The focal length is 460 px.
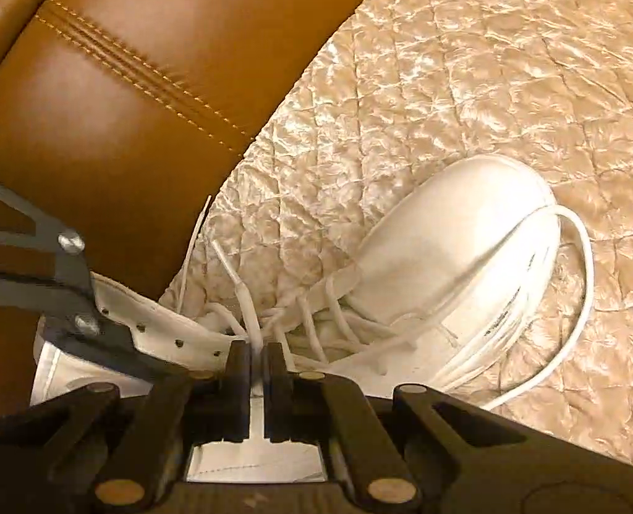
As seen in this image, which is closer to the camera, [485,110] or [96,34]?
[485,110]

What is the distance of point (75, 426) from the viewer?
0.227 ft

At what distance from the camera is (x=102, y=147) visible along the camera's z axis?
416 millimetres

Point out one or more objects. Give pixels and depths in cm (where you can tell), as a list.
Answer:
- brown leather sofa (143, 26): 39.1 cm
- thin white lace (248, 316)

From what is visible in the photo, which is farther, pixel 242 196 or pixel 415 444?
pixel 242 196

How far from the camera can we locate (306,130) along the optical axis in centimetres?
41.4

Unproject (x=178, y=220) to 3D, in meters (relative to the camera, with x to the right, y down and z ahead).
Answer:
(-0.141, -0.039, 0.461)

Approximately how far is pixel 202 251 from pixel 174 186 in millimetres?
73

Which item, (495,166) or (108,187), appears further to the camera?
(108,187)

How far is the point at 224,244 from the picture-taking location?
431 millimetres

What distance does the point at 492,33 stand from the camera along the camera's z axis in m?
0.34

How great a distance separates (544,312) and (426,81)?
0.21 metres

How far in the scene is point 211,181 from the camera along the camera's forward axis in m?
0.46

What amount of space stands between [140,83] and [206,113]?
0.07 metres

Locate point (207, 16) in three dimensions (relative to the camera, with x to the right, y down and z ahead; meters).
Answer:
(-0.102, -0.240, 0.406)

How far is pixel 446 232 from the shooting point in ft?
0.77

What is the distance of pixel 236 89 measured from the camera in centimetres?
43.8

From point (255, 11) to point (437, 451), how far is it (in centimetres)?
45.2
